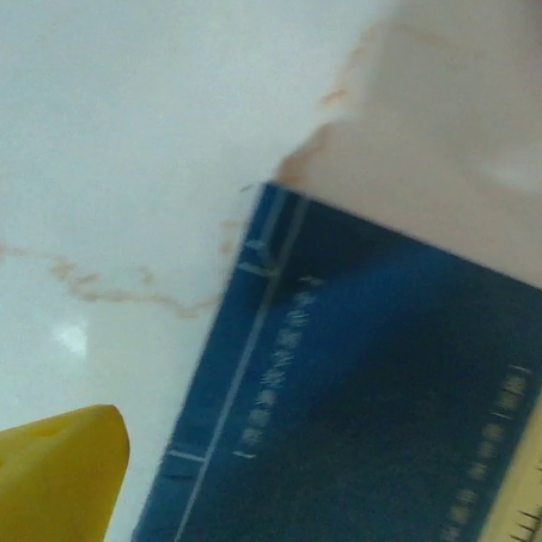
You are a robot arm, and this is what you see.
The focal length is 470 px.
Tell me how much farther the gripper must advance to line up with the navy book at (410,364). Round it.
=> about 3 centimetres
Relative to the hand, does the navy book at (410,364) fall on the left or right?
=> right
